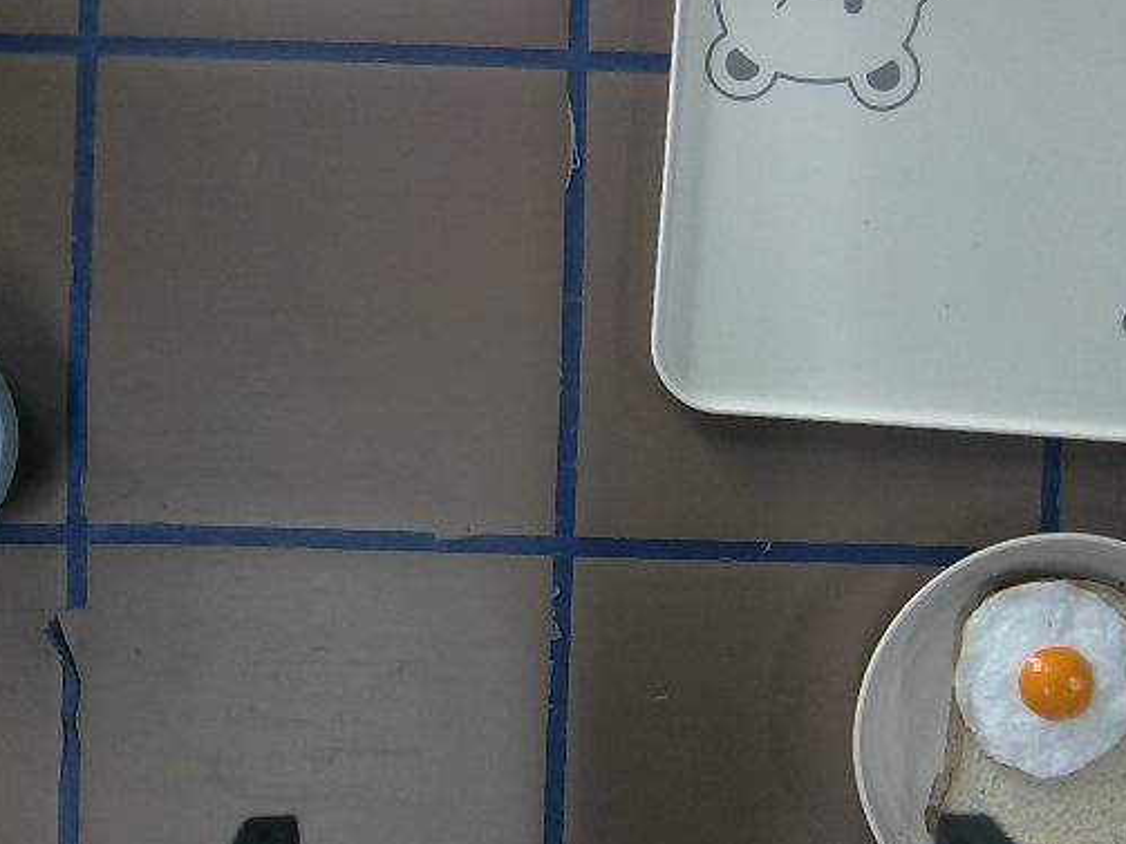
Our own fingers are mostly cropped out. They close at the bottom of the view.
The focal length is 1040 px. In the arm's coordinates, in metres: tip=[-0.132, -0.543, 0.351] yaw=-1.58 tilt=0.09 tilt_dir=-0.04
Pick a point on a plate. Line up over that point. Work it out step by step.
Plate: at (903, 710)
Where the gripper would land: (552, 574)
Error right in the image ≈ 0.170 m
Error up in the image ≈ -0.068 m
Image right, in the arm's axes = (cos(yaw), sin(yaw)) = (cos(-1.58), sin(-1.58)) = (-0.009, -1.000)
Image up, in the arm's axes = (-sin(yaw), cos(yaw)) = (1.000, -0.009)
Move = error right * image right + error up * image up = 0.170 * (-0.009, -1.000) + (-0.068) * (1.000, -0.009) = (-0.070, -0.169) m
Target = tip + move = (-0.132, -0.543) + (-0.070, -0.169) = (-0.202, -0.712) m
Length of the move = sqrt((-0.070)^2 + (-0.169)^2) = 0.183 m
Lined up before the move (within 0.02 m)? 0.183 >= 0.02, so no
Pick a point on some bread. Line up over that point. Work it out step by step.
Bread: at (1091, 818)
Where the gripper would land: (552, 574)
Error right in the image ≈ 0.257 m
Error up in the image ≈ -0.119 m
Image right, in the arm's axes = (cos(yaw), sin(yaw)) = (cos(-1.58), sin(-1.58)) = (-0.009, -1.000)
Image up, in the arm's axes = (-sin(yaw), cos(yaw)) = (1.000, -0.009)
Move = error right * image right + error up * image up = 0.257 * (-0.009, -1.000) + (-0.119) * (1.000, -0.009) = (-0.121, -0.256) m
Target = tip + move = (-0.132, -0.543) + (-0.121, -0.256) = (-0.253, -0.799) m
Length of the move = sqrt((-0.121)^2 + (-0.256)^2) = 0.283 m
Lined up before the move (within 0.02 m)? 0.283 >= 0.02, so no
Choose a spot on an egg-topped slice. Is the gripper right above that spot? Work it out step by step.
Egg-topped slice: at (1051, 666)
Where the gripper would land: (552, 574)
Error right in the image ≈ 0.231 m
Error up in the image ≈ -0.042 m
Image right, in the arm's axes = (cos(yaw), sin(yaw)) = (cos(-1.58), sin(-1.58)) = (-0.009, -1.000)
Image up, in the arm's axes = (-sin(yaw), cos(yaw)) = (1.000, -0.009)
Move = error right * image right + error up * image up = 0.231 * (-0.009, -1.000) + (-0.042) * (1.000, -0.009) = (-0.044, -0.231) m
Target = tip + move = (-0.132, -0.543) + (-0.044, -0.231) = (-0.176, -0.774) m
Length of the move = sqrt((-0.044)^2 + (-0.231)^2) = 0.235 m
Lined up (within 0.02 m)? 0.235 >= 0.02, so no
